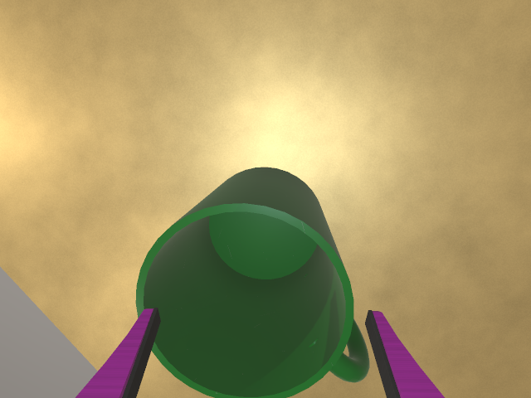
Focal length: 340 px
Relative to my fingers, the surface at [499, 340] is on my right.
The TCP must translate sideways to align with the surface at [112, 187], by 11 cm to the left.
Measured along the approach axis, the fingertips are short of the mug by 7 cm.
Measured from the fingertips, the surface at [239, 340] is 5 cm away.
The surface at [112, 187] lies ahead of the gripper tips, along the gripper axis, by 12 cm.
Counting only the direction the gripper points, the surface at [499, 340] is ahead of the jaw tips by 7 cm.
